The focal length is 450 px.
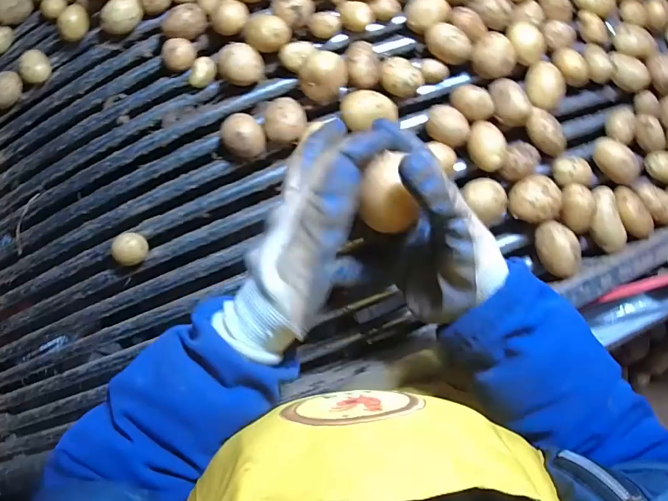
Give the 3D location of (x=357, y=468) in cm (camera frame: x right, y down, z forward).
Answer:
(1.1, 8.9, 17.1)

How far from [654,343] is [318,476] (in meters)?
0.770

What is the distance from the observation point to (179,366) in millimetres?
273

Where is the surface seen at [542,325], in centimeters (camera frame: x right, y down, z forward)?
(15.0, 5.1, 29.7)

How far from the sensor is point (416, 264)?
13.33 inches

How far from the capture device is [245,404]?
27.6cm

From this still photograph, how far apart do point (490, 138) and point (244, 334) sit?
31.6 centimetres

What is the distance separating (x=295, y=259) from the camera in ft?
0.861

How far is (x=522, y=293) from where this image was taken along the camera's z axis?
0.300 metres

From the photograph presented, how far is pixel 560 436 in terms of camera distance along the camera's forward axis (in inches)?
10.84

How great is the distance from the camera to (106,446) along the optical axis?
266 mm

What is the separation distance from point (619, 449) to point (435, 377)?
7.88 inches

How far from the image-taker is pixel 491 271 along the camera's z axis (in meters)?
0.294

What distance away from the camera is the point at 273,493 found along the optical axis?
15.9cm

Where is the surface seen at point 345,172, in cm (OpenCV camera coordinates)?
(0.7, -4.7, 27.2)
